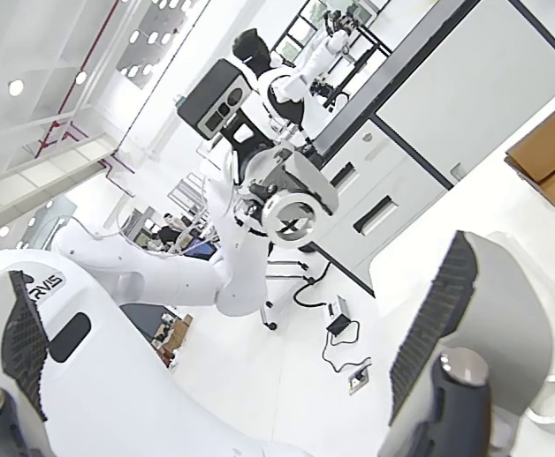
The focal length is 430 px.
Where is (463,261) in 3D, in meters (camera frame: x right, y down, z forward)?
(0.039, 0.007, 0.093)

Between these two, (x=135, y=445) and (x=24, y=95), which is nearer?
(x=135, y=445)

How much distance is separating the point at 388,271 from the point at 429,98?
44.2 cm

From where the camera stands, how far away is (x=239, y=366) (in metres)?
3.282

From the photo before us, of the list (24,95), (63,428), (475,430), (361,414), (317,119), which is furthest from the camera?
(24,95)

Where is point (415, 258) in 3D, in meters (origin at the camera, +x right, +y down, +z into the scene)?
(0.244, 0.055, 0.789)

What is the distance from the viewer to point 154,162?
5.954 m

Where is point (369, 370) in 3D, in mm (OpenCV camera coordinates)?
(392, 633, 1890)

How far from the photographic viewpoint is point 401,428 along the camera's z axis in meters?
0.077

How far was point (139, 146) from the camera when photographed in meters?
6.001

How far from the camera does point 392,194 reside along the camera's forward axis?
3.551 feet

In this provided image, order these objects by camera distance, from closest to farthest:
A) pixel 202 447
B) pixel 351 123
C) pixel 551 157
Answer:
pixel 202 447
pixel 551 157
pixel 351 123

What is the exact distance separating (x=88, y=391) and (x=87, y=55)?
6361mm

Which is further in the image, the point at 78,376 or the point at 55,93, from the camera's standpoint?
the point at 55,93

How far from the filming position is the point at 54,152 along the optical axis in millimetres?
5904

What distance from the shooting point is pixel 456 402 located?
7.1 cm

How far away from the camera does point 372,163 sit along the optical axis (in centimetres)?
104.7

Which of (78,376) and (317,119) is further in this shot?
(317,119)

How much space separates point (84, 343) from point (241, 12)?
19.585 feet

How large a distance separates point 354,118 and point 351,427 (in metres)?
1.312

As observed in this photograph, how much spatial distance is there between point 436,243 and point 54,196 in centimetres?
591.6

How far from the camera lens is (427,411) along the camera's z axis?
2.85 inches

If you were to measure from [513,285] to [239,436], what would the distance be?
485mm
